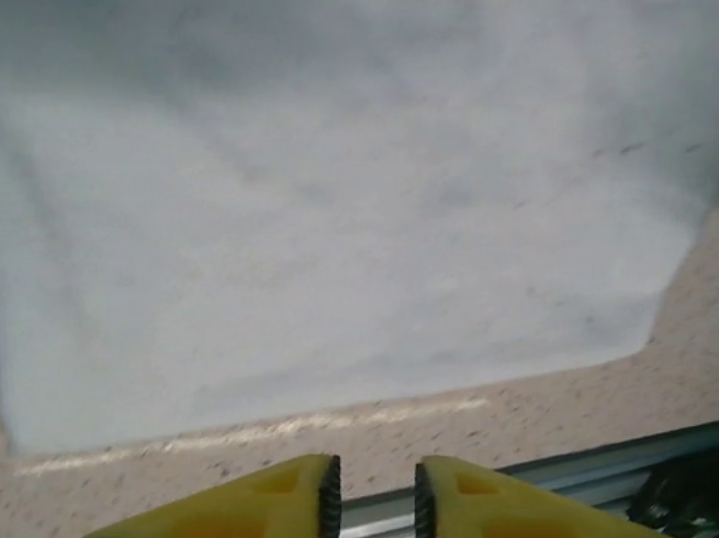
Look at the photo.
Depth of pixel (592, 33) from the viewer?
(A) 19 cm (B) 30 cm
(A) 19 cm
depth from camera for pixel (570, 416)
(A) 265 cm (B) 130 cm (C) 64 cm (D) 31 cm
(D) 31 cm
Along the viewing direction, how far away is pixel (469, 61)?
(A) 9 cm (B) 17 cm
(B) 17 cm
